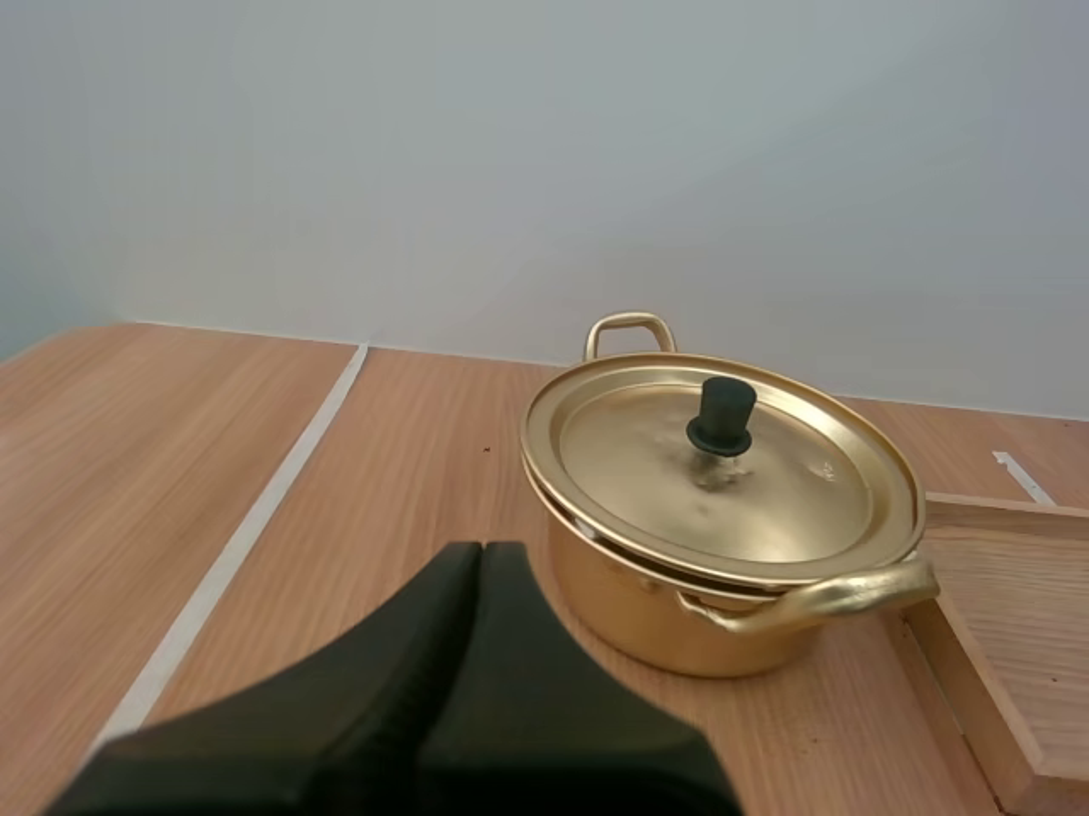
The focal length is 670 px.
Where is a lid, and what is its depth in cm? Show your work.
Location: (746, 480)
Edge pixels: (544, 388), (905, 554)
Apparent span = √((905 − 544)² + (554 − 388)²) = 397 px
Real span ≈ 16.6 cm
Distance = focal length × real span / apparent span = 670 × 16.6 / 397 = 28.0 cm
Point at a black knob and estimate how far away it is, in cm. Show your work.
Location: (717, 432)
Edge pixels: (717, 455), (726, 377)
Apparent span = √((726 − 717)² + (455 − 377)²) = 79 px
Real span ≈ 3.3 cm
Distance = focal length × real span / apparent span = 670 × 3.3 / 79 = 28.0 cm
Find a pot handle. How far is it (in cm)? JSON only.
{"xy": [625, 318], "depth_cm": 35.8}
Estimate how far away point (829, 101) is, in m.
0.39
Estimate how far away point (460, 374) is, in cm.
47.1
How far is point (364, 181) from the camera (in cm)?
43.1
